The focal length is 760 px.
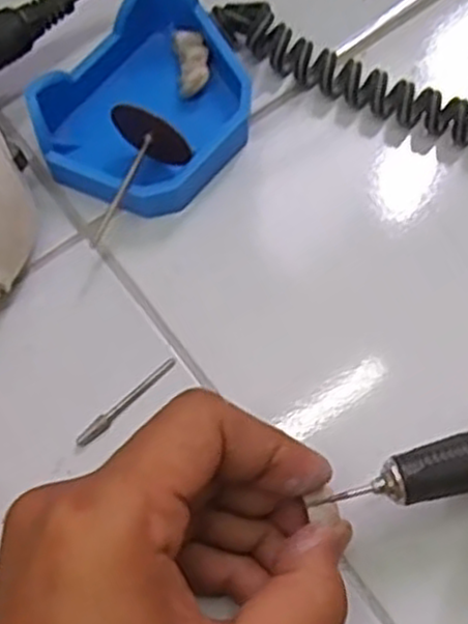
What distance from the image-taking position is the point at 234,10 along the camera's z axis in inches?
11.96

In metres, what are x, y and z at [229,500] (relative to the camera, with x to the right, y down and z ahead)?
(-0.001, 0.058, 0.226)

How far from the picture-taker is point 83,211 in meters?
0.291

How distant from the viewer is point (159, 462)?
0.186 meters

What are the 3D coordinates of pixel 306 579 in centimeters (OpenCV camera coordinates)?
(2.0, 7.4, 19.9)

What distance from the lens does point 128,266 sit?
28.3cm

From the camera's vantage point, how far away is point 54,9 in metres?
0.288

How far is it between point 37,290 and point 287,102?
11.9cm

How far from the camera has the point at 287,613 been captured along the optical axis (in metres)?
0.192

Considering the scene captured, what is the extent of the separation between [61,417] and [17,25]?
5.36 inches

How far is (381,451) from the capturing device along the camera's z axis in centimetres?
25.7

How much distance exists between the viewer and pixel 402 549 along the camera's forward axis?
9.65 inches

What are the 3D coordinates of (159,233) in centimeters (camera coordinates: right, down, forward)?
(-2.8, -2.7, 28.9)

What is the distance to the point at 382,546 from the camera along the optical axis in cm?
24.5
